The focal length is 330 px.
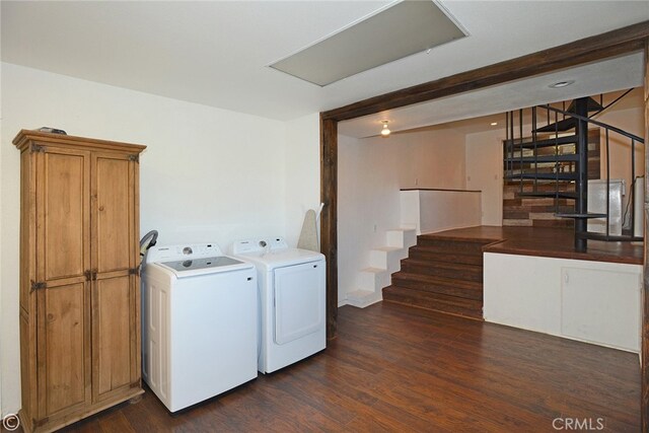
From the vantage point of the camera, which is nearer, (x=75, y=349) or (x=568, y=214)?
(x=75, y=349)

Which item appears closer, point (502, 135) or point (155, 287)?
point (155, 287)

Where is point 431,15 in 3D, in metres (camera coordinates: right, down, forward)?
(0.53, -1.00, 1.66)

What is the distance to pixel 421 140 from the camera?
612cm

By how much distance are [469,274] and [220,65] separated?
3793 mm

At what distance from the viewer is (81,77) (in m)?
2.40

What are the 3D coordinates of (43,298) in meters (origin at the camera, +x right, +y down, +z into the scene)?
(-1.66, 0.48, 1.96)

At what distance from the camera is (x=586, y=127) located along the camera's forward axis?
362cm

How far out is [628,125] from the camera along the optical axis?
17.4 ft

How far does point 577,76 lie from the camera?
2.45 metres

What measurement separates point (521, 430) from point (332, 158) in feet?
8.58

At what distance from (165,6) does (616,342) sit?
4336mm

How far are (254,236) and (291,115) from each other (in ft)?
4.40

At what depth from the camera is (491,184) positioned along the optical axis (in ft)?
24.8

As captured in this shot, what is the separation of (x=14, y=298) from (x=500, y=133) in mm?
8141

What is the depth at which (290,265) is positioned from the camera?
9.14 ft

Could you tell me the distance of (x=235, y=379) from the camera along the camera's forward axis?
2436 mm

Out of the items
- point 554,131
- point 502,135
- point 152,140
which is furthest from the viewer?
point 502,135

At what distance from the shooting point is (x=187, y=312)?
2189mm

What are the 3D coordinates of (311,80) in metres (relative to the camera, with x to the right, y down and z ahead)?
(-0.10, -1.02, 2.50)

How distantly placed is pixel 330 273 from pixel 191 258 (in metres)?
1.38

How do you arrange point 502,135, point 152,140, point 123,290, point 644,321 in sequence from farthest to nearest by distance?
1. point 502,135
2. point 152,140
3. point 123,290
4. point 644,321

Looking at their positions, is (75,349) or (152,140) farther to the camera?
(152,140)
